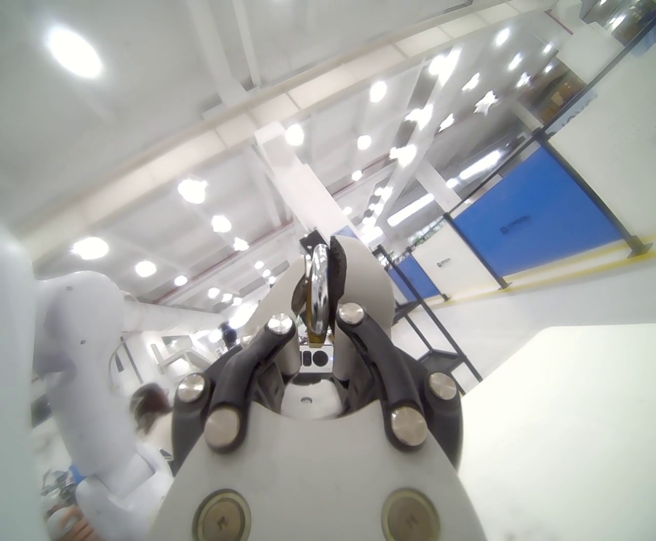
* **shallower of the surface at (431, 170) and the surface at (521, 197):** The surface at (521, 197).
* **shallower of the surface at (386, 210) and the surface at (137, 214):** The surface at (137, 214).
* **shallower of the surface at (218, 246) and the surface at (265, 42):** The surface at (265, 42).
